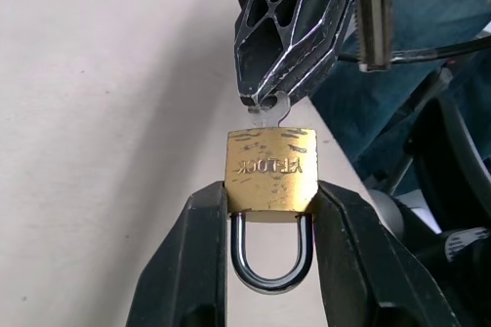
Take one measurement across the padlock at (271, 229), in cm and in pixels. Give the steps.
True size ~ 3.9 cm
Opposite edges: (271, 128), (271, 293)
Size in the image = 293 - 128 = 165 px
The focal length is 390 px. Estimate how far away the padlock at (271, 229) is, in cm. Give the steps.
Distance = focal length * true size / size in the image = 390 * 3.9 / 165 = 9.2 cm
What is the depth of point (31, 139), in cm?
19.2
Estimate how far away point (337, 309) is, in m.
0.076
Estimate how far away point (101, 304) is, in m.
0.151
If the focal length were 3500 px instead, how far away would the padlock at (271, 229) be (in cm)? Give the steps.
Distance = focal length * true size / size in the image = 3500 * 3.9 / 165 = 82.7 cm
